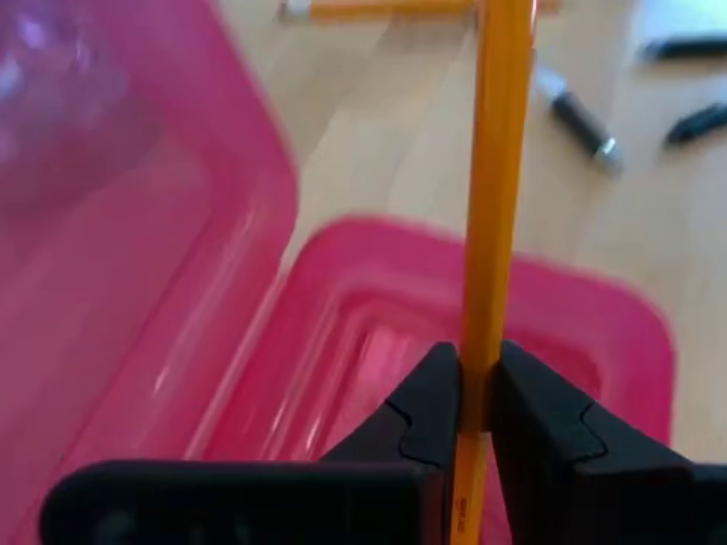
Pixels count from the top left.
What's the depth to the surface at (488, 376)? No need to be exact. roughly 0.09 m
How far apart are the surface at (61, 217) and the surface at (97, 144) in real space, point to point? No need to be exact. roughly 0.04 m
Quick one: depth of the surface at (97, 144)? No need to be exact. roughly 0.26 m
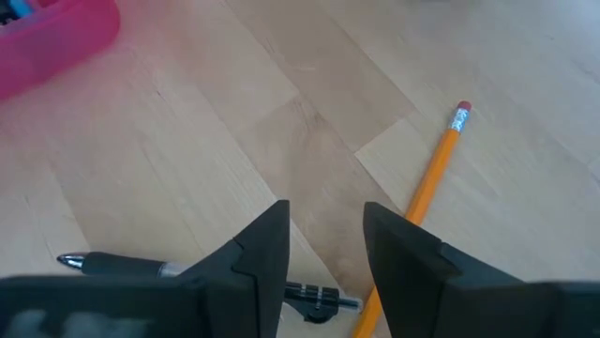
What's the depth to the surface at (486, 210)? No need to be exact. roughly 0.15 m
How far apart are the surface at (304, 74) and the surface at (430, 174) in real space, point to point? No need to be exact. roughly 0.09 m
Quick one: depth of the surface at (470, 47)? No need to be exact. roughly 0.18 m
